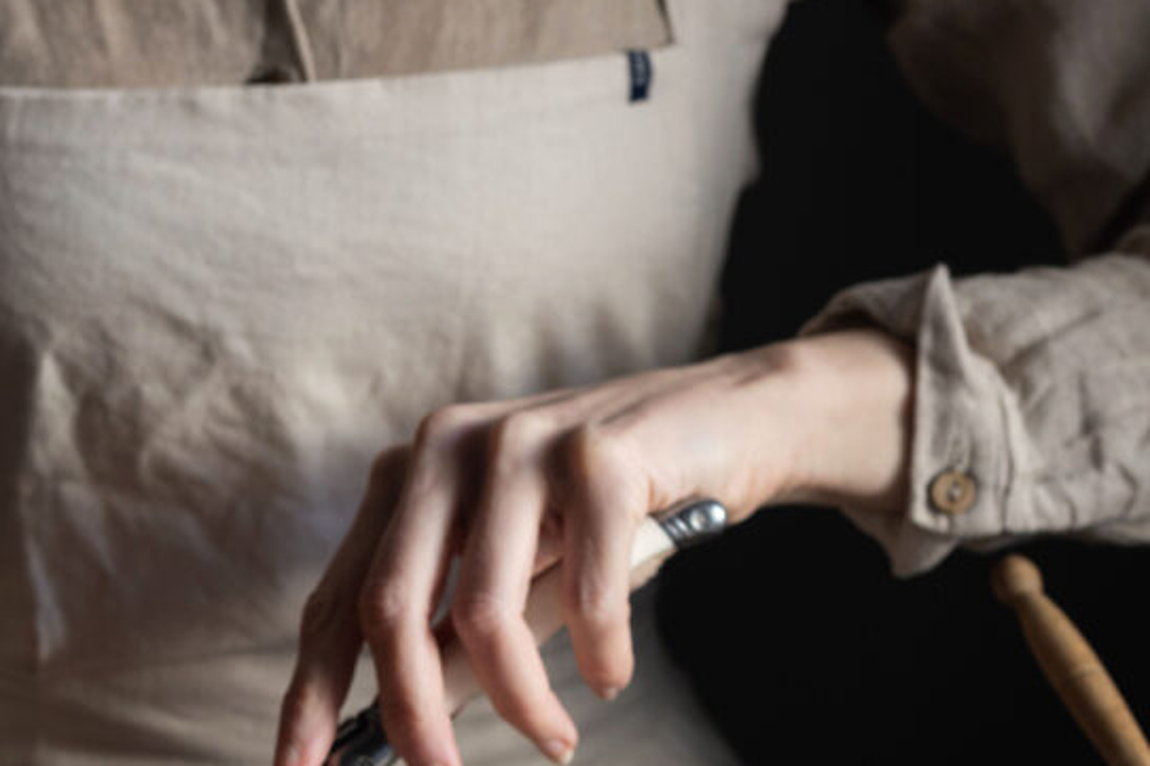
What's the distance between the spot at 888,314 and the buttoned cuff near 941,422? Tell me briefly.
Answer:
About 1.3 inches apart.
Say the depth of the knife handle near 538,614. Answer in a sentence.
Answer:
Its depth is about 31.3 inches.
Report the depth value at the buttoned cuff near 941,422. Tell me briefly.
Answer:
Looks like 33.0 inches.
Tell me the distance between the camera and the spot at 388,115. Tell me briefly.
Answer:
Roughly 34.0 inches from the viewpoint.
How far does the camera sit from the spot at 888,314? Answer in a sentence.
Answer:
The spot at 888,314 sits about 33.3 inches away.
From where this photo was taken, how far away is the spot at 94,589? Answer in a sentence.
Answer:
That's 36.0 inches.
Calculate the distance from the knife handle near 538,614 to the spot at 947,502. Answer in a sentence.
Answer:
They're about 5.0 inches apart.
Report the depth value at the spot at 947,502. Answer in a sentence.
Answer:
It's 33.3 inches away.
